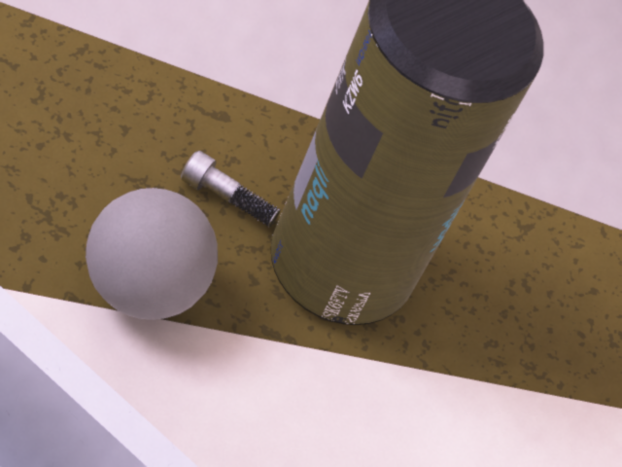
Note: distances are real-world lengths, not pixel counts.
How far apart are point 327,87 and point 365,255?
3.229ft

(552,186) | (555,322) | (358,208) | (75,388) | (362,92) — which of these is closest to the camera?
(75,388)

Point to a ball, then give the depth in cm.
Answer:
[152,254], 48.7 cm

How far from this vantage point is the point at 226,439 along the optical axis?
0.50m

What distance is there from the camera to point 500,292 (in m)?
0.56

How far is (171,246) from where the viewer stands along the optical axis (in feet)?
1.60

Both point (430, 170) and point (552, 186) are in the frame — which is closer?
point (430, 170)

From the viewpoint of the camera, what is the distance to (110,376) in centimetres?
50.4

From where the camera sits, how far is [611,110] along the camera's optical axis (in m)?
1.55

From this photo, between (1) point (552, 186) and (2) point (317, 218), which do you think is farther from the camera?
(1) point (552, 186)

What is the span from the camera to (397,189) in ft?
1.54

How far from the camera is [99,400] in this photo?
1.359 ft

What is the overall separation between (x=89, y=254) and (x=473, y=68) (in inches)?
5.60

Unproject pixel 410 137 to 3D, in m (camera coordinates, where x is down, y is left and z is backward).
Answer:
(-0.028, -0.029, -0.450)

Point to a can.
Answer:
(400, 150)

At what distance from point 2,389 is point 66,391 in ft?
0.11

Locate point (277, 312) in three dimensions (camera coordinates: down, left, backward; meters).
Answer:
(0.027, 0.012, -0.535)

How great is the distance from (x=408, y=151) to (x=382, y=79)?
0.03 metres

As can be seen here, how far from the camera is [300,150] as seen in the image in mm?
577
